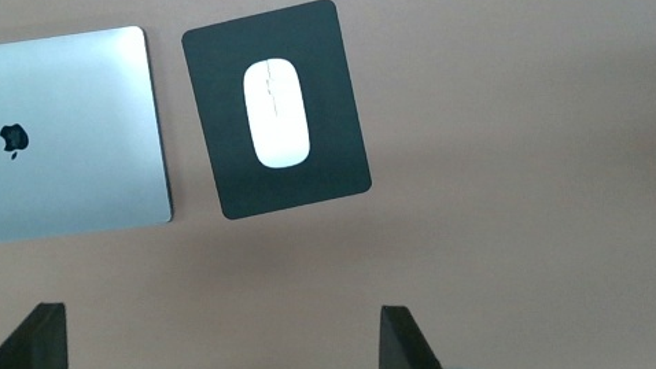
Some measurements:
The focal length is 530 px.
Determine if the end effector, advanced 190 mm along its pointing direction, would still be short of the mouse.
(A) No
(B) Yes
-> B
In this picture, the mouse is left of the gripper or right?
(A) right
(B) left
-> A
